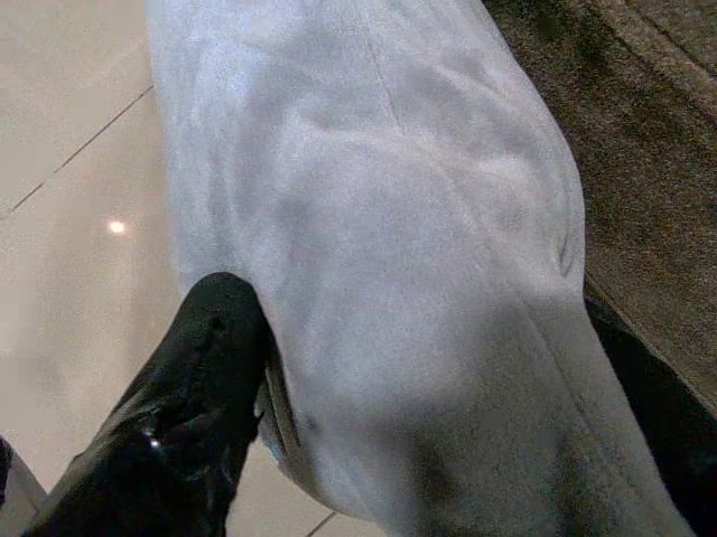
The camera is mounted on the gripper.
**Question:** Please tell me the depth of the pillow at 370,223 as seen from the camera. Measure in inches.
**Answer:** approx. 2.7 inches

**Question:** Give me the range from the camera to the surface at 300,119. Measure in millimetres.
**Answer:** approx. 85 millimetres

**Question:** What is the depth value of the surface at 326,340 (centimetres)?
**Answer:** approx. 7.1 centimetres

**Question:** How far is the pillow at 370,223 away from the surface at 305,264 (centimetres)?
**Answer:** approx. 1.4 centimetres

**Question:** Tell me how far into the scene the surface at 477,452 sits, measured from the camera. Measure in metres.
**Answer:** approx. 0.063 metres

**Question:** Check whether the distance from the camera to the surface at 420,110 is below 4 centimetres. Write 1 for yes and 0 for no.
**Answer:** 0

